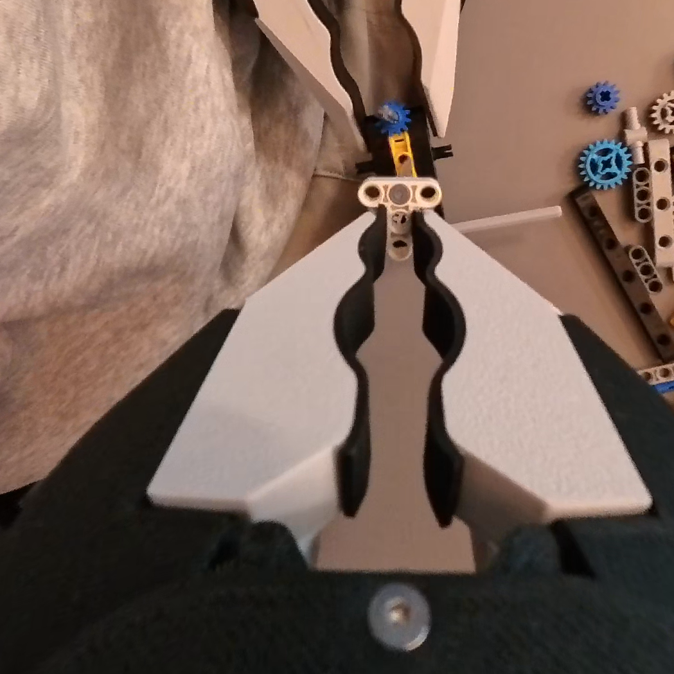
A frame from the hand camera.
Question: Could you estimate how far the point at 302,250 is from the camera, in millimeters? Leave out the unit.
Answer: 258

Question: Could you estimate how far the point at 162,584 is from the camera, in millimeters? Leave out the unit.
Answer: 63

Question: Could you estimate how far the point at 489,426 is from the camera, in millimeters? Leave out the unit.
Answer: 74

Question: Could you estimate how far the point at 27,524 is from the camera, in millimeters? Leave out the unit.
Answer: 71

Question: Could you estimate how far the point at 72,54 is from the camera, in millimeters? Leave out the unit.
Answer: 182

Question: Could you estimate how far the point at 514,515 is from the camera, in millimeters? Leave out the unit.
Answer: 69

